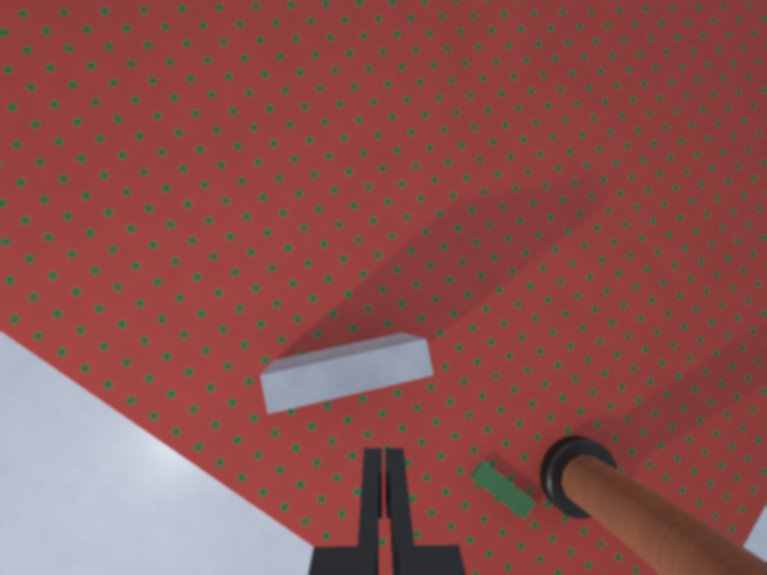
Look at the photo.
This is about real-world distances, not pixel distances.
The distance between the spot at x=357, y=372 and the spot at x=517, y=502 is 0.28 m.
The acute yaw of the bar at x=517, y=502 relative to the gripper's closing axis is 39°.
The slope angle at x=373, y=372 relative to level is 0°.
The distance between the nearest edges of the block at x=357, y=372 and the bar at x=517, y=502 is 0.14 m.
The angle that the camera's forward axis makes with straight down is 9°.
